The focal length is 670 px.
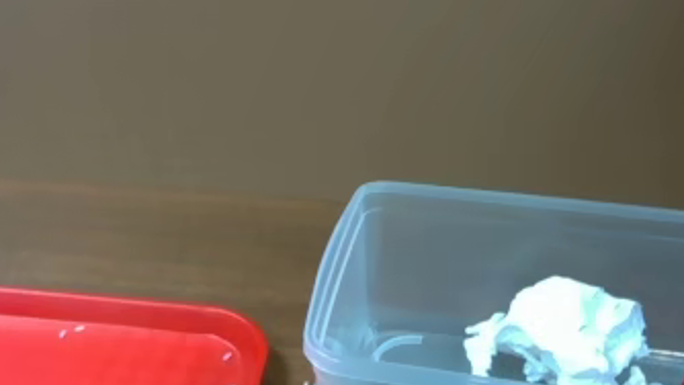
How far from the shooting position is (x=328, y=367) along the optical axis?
246mm

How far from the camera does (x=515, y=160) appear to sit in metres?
0.603

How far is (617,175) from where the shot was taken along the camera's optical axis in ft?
1.969

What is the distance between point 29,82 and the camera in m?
0.611

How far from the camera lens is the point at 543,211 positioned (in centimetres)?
39.2

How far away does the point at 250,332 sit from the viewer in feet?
1.336

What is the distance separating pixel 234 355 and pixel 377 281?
3.99 inches

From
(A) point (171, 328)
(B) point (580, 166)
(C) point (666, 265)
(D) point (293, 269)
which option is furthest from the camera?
(B) point (580, 166)

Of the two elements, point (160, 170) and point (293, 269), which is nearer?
point (293, 269)

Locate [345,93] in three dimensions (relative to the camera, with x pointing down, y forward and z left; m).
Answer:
(-0.087, 0.592, -0.003)

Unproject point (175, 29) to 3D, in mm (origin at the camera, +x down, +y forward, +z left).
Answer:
(-140, 582, 144)

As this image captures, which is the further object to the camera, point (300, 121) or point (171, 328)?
point (300, 121)

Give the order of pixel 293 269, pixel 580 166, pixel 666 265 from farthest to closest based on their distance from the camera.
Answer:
pixel 580 166
pixel 293 269
pixel 666 265

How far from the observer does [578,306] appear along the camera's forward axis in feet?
1.181

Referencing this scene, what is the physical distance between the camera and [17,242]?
1.754 ft

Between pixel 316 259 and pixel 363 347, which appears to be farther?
pixel 316 259

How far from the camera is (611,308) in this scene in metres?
0.365

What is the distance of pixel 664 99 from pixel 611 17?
0.087 meters

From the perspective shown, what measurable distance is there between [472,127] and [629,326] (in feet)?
0.893

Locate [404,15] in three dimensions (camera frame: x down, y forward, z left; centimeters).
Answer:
(-14.7, 56.2, -5.2)

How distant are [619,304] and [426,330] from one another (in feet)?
0.397

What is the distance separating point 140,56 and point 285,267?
0.775 ft

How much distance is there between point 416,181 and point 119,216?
26.9 centimetres
